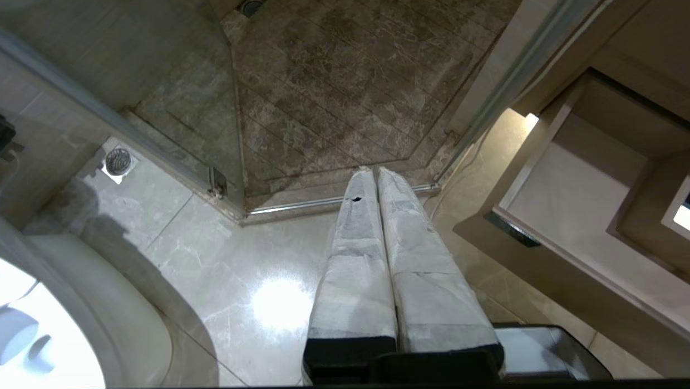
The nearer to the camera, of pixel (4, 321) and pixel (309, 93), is pixel (4, 321).
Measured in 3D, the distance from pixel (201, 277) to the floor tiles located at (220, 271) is 5.9 cm.
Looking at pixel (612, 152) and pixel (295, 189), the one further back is pixel (295, 189).
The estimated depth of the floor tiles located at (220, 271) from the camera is 106.0 cm.
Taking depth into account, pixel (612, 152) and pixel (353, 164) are 66.6 cm apart.
